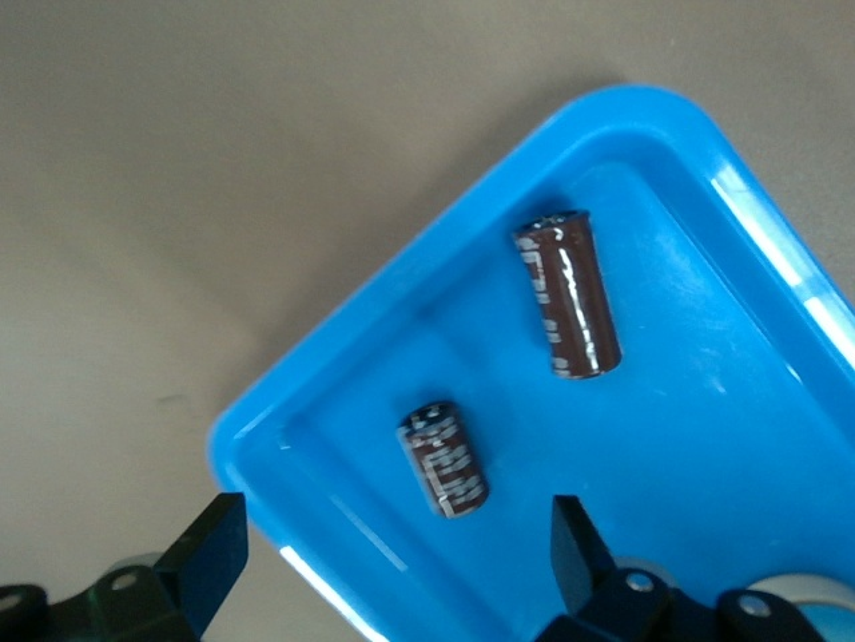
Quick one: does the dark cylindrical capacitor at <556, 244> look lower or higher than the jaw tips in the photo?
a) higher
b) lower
a
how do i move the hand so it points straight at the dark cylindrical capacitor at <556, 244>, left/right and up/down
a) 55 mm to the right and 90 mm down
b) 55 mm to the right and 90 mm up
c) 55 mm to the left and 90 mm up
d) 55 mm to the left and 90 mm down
b
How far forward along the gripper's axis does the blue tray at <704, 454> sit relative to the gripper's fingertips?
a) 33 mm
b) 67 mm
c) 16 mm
b
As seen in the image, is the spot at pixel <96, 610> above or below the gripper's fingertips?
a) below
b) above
a
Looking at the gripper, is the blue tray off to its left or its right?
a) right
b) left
a
